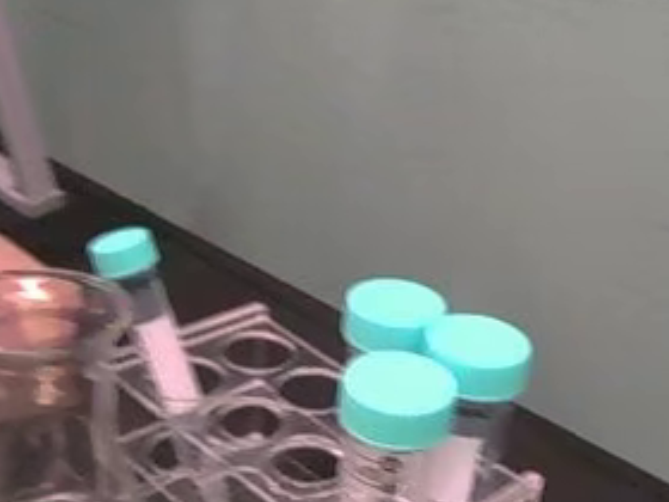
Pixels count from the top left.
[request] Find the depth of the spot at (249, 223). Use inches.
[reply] roughly 48 inches
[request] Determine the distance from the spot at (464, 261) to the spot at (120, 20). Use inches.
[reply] roughly 23 inches
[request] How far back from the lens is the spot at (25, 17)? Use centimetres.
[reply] roughly 142 centimetres
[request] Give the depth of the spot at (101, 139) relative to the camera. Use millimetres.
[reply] roughly 1385 millimetres
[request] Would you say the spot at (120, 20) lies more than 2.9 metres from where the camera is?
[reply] no
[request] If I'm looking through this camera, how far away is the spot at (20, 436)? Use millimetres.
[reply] roughly 241 millimetres
